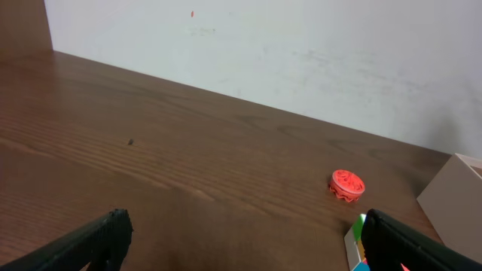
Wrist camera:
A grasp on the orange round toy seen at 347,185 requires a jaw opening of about 1.9 inches.
